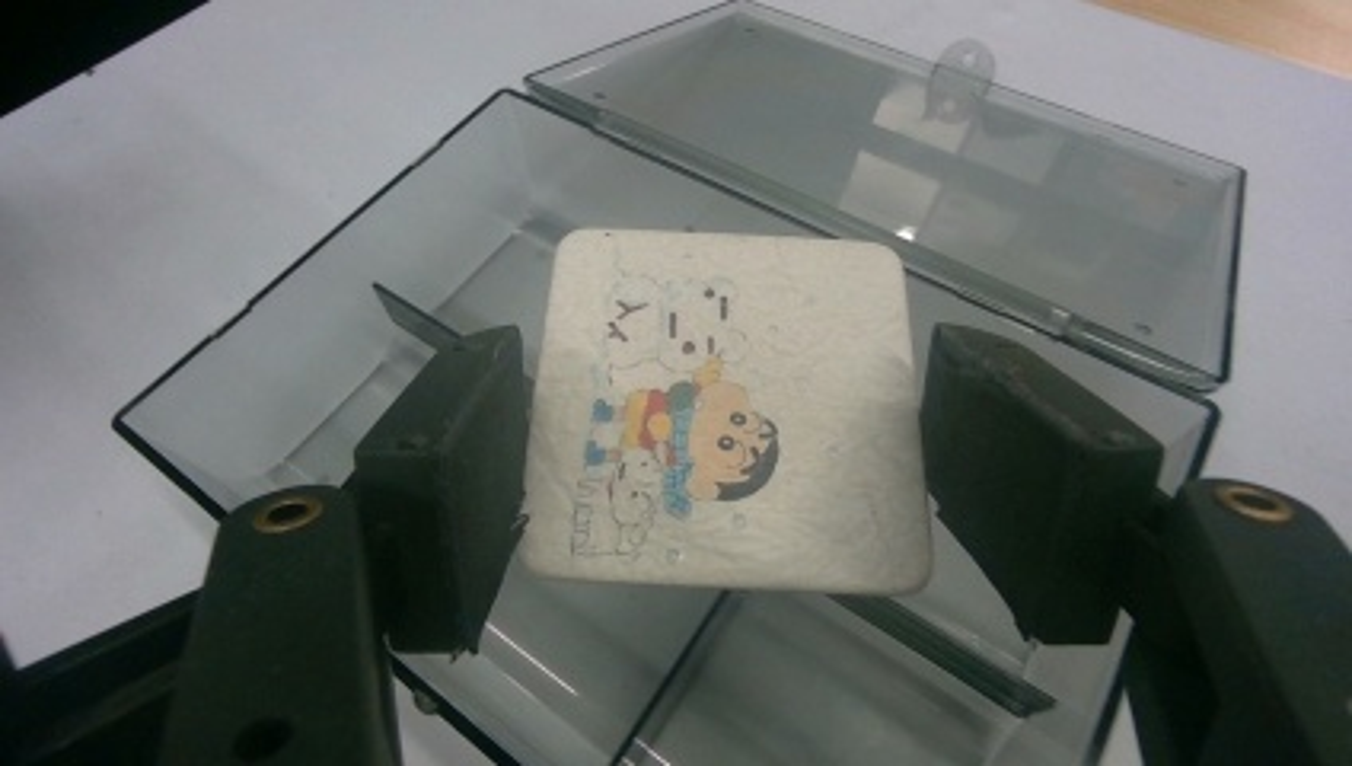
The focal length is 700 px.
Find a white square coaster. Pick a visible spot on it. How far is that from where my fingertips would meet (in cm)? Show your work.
Where the fingertips would meet: at (729, 423), depth ≈ 11.2 cm
White square coaster: at (725, 470), depth ≈ 8.7 cm
Ahead = object depth - fingertip depth = 8.7 - 11.2 = -2.5 cm
Right of the fingertips ≈ -0.3 cm
Down from the fingertips ≈ 0.4 cm
Distance = √(ahead² + right² + down²) = √((-2.5)² + (-0.3)² + 0.4²) = 2.5 cm
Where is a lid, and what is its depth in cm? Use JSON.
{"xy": [1050, 212], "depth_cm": 21.1}
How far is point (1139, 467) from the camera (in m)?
0.07
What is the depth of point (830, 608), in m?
0.15
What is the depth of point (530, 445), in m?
0.09
